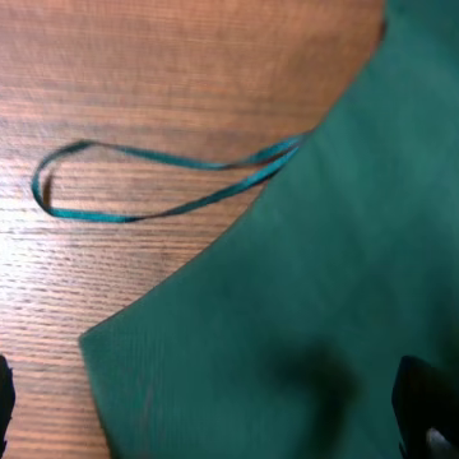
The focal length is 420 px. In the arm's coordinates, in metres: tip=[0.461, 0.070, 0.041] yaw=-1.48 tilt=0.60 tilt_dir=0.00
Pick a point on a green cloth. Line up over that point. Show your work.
Green cloth: pixel (420, 246)
Spot straight below the gripper: (195, 347)
Error right in the picture ≈ 0.082 m
Error up in the picture ≈ 0.036 m
Picture right, in the arm's axes = (cos(yaw), sin(yaw)) = (cos(-1.48), sin(-1.48)) = (0.091, -0.996)
Picture up, in the arm's axes = (-sin(yaw), cos(yaw)) = (0.996, 0.091)
Move = error right · picture right + error up · picture up = 0.082 · (0.091, -0.996) + 0.036 · (0.996, 0.091) = (0.043, -0.078) m
Goal = tip + move = (0.461, 0.070) + (0.043, -0.078) = (0.504, -0.008) m
Distance to move = √(0.043² + (-0.078)²) = 0.089 m
Lined up before moving (within 0.02 m)? 0.089 ≥ 0.02, so no
